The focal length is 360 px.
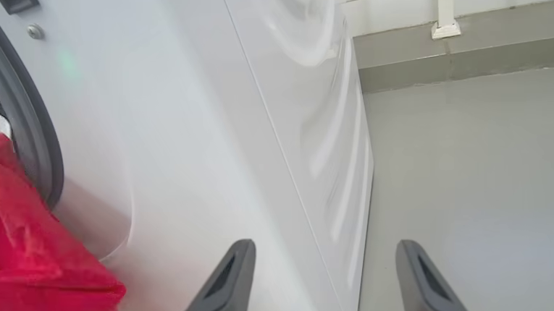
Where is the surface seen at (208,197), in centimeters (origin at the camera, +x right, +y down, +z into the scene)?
(-4.6, 3.0, 24.6)

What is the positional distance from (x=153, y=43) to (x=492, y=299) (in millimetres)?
488

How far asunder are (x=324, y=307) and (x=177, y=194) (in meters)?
0.19

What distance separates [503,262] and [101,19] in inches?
21.29

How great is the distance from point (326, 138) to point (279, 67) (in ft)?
0.43

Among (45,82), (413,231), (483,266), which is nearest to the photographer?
(45,82)

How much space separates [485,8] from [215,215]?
3.665ft

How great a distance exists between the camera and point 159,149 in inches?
9.06

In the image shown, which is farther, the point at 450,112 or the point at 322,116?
the point at 450,112

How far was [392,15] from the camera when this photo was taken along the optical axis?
1.05m

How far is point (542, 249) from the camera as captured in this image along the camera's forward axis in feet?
1.50

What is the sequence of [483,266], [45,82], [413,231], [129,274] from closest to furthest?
[45,82]
[129,274]
[483,266]
[413,231]

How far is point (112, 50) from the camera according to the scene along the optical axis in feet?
0.64

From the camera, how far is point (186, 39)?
18.3 cm

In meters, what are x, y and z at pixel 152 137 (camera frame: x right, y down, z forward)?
(-0.075, -0.010, 0.226)

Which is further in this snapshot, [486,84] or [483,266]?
[486,84]

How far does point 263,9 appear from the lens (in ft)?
0.87

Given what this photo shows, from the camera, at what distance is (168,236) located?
286 millimetres

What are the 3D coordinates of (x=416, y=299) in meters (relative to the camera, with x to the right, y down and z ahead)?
(0.032, 0.033, 0.075)

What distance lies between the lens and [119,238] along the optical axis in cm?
31.9

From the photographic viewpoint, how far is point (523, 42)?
85.3 centimetres

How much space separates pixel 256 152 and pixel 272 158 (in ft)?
0.07

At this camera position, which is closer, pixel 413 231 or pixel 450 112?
pixel 413 231
